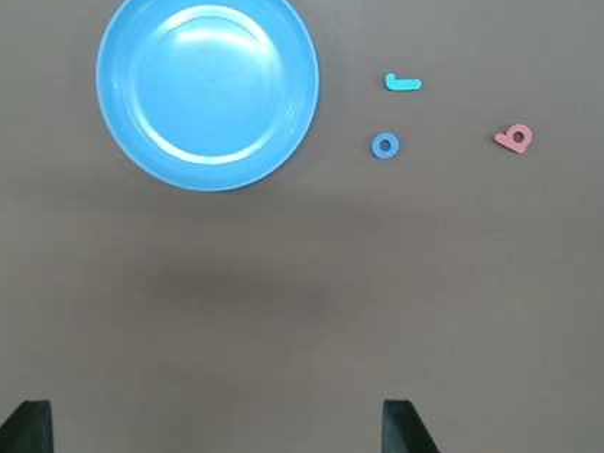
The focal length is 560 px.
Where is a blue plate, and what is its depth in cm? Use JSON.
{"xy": [207, 64], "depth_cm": 51.1}
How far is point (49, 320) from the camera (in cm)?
57.2
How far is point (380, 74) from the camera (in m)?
0.519
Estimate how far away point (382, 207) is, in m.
0.546
